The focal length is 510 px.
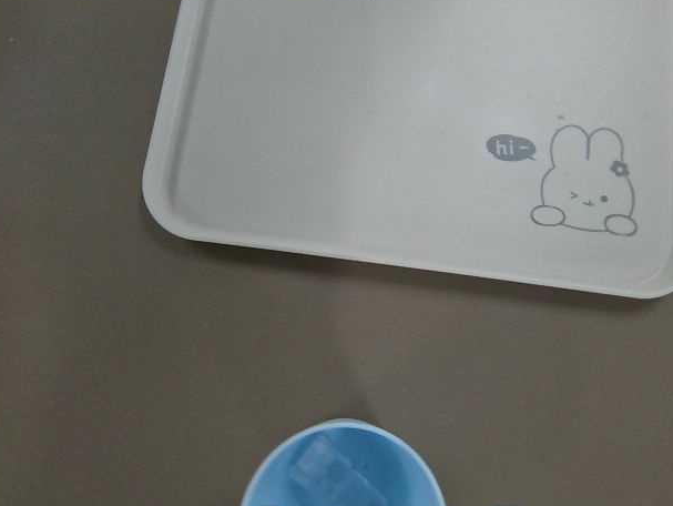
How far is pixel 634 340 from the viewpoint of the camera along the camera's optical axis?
27.8 cm

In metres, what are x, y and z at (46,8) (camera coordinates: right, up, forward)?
(-0.180, 0.152, 0.317)

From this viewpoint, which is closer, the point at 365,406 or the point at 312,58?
the point at 365,406

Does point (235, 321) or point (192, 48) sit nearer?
point (235, 321)

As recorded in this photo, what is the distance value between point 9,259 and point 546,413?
30.7 cm

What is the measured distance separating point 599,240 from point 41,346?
31.4cm

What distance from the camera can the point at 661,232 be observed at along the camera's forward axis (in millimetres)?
287

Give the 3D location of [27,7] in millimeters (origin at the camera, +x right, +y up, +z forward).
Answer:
(-192, 153, 317)

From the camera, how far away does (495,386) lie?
27.5cm

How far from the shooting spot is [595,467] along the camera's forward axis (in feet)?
0.876

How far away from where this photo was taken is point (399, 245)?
28.8 cm

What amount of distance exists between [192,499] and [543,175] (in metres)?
0.261

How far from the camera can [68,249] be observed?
290 mm

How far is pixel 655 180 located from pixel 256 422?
0.861 feet

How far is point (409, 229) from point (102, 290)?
175 mm

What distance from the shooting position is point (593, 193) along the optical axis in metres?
0.292

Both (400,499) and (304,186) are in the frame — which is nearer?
(400,499)

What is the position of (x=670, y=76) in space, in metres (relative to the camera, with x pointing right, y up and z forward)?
(0.201, 0.106, 0.304)

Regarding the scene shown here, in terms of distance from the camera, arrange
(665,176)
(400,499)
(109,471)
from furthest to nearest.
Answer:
(665,176) > (109,471) > (400,499)

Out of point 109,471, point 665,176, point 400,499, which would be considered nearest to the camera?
point 400,499

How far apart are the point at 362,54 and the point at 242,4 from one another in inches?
3.18

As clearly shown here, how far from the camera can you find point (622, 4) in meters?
0.312

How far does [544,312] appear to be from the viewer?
281 mm
